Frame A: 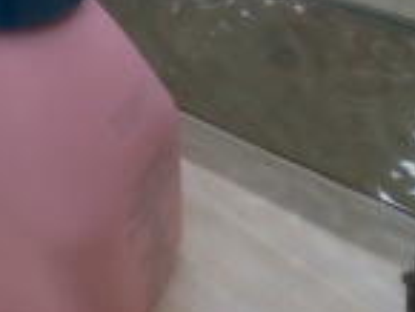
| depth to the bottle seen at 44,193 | 5.9 inches |
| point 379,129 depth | 9.4 inches |
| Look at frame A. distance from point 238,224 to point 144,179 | 3.4 inches |
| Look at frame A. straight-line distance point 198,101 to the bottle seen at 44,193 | 5.8 inches |
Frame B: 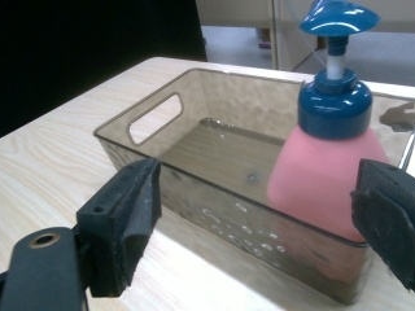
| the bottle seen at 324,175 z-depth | 5.7 inches |
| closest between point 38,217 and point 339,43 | Point 339,43 |
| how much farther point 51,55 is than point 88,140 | 25.1 inches |
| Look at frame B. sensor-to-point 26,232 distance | 12.4 inches |
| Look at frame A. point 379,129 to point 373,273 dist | 2.1 inches |
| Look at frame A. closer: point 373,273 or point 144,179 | Point 144,179 |
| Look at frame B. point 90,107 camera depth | 21.0 inches |
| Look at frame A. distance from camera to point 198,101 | 11.4 inches |
